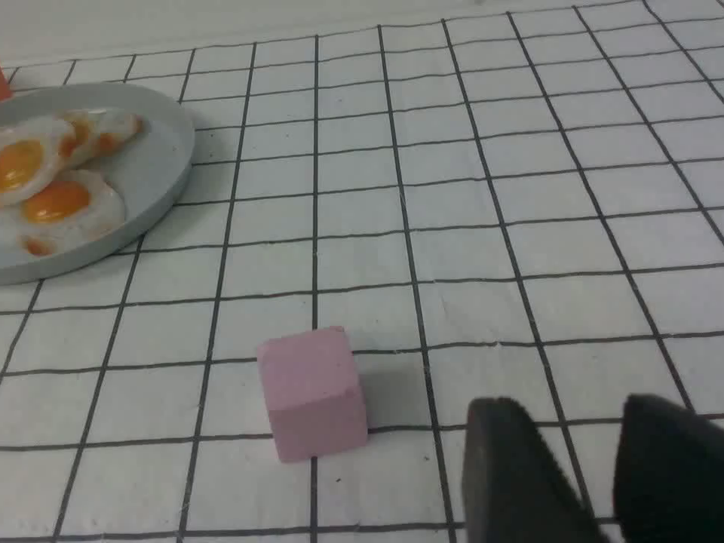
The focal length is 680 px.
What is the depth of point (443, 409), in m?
0.27
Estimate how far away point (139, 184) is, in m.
0.41
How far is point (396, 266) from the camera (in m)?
0.33
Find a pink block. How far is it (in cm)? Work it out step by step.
Position in the image: (306, 364)
Endpoints: (300, 333), (326, 454)
Span in the image = sqrt((326 - 300)^2 + (454 - 333)^2) = 124 px
True span ≈ 4.7 cm
Depth = focal length * true span / span in the image = 680 * 4.7 / 124 = 25.8 cm
